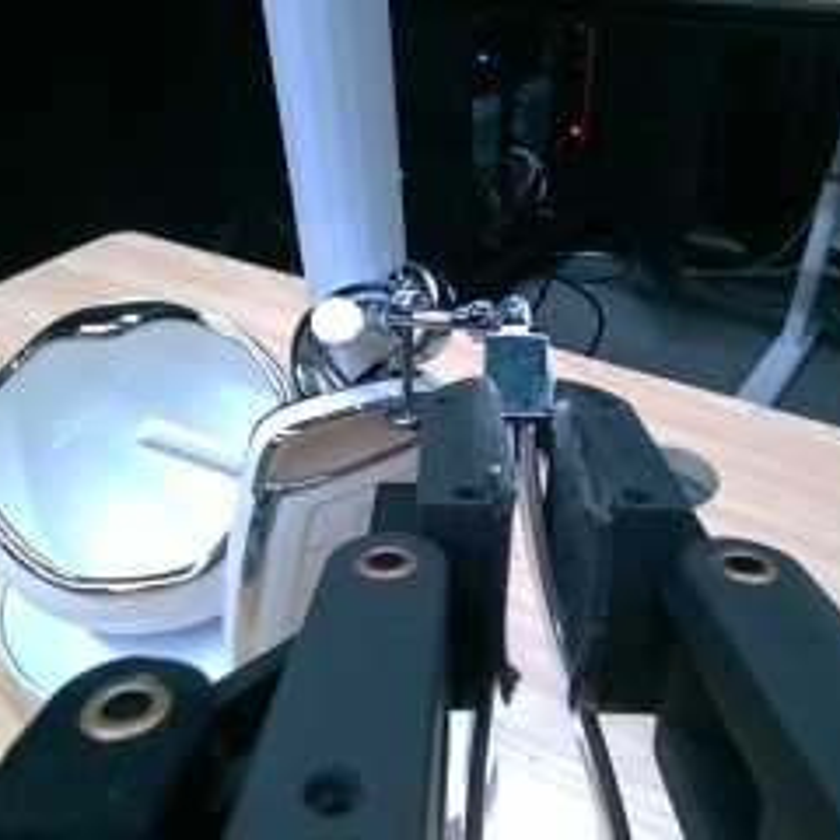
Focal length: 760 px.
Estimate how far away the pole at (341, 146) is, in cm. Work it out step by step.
True span: about 2.0 cm
Opposite edges: (284, 151), (396, 142)
Apparent span = sqrt((396 - 284)^2 + (151 - 142)^2) = 112 px
Depth = focal length * true span / apparent span = 760 * 2.0 / 112 = 13.6 cm
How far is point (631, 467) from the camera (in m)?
0.084
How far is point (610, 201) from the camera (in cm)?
195.7
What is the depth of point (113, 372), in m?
0.316
